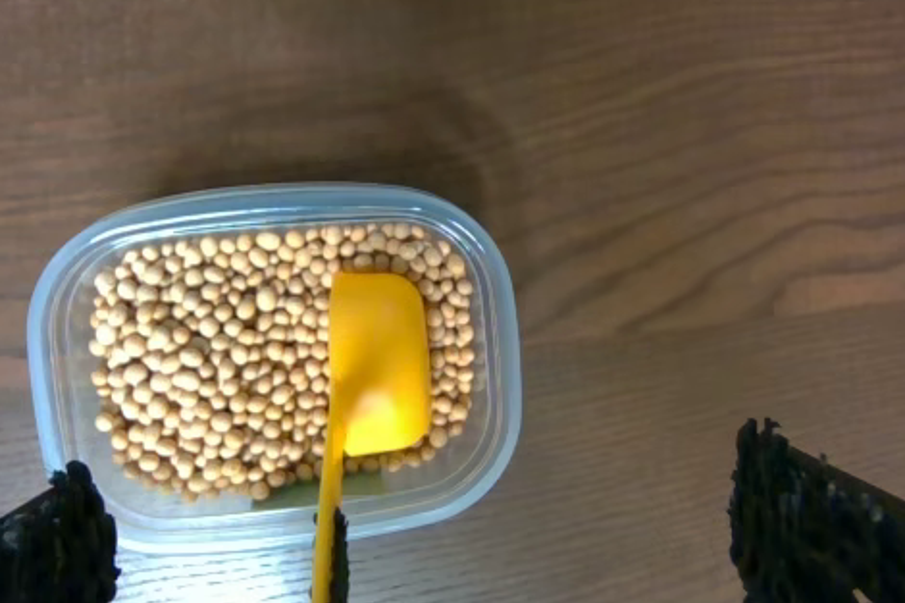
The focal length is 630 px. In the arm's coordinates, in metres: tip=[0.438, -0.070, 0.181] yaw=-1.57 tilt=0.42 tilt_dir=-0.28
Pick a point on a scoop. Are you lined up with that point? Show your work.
Scoop: at (376, 326)
Going straight down, the gripper lands at: (357, 381)
Gap right in the picture: about 0.006 m
Gap up in the picture: about 0.018 m
Picture right, in the arm's axes = (cos(yaw), sin(yaw)) = (cos(-1.57), sin(-1.57)) = (0.001, -1.000)
Picture up, in the arm's axes = (-sin(yaw), cos(yaw)) = (1.000, 0.001)
Move = gap right * picture right + gap up * picture up = 0.006 * (0.001, -1.000) + 0.018 * (1.000, 0.001) = (0.018, -0.006) m
Goal = tip + move = (0.438, -0.070) + (0.018, -0.006) = (0.456, -0.076) m
Distance to move = sqrt(0.018^2 + (-0.006)^2) = 0.019 m
Lined up (within 0.02 m)? 0.019 < 0.02, so yes
